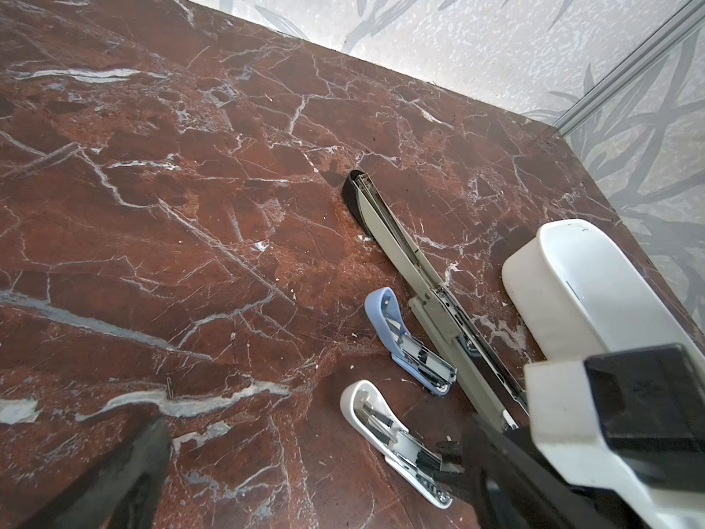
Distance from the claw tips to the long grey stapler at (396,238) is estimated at 22.8 centimeters.
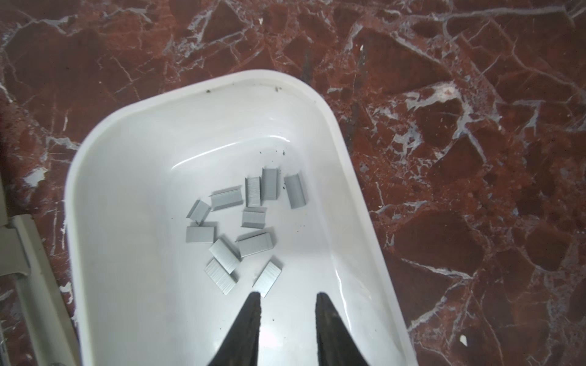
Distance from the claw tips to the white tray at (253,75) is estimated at 11.9 centimeters.
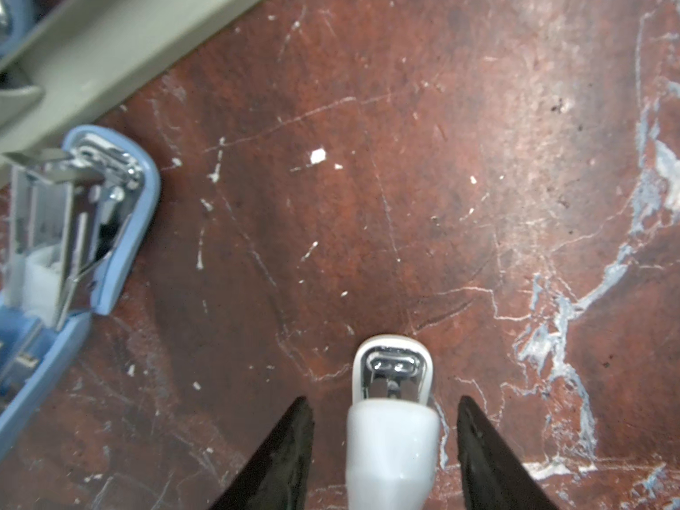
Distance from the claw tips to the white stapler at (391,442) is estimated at 1.8 centimeters.
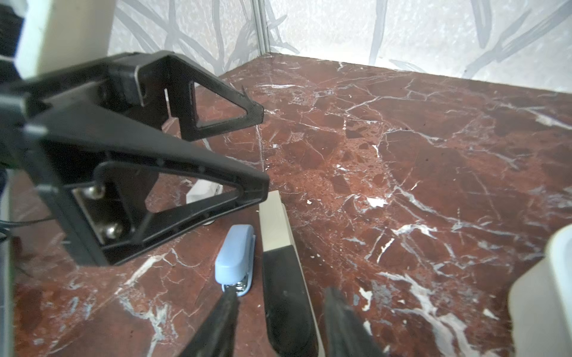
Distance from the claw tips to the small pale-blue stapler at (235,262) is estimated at 8.4 centimeters.
